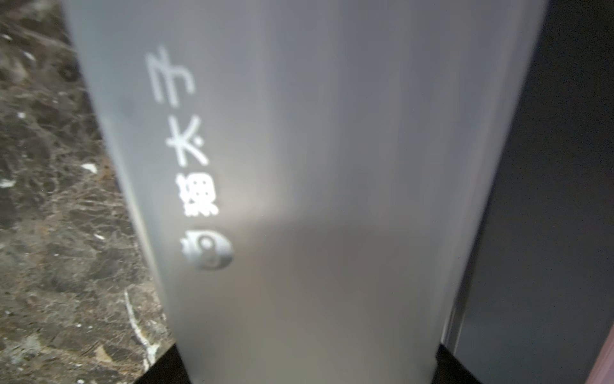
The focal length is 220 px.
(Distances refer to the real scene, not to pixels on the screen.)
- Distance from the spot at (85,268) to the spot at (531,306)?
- Around 25.5cm.
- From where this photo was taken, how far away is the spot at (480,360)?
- Around 11.2cm.
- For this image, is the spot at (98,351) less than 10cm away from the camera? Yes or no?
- No.
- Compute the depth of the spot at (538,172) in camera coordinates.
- Around 8.9cm.
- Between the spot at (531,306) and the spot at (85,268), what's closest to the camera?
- The spot at (531,306).
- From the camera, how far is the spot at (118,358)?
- Around 15.8cm.
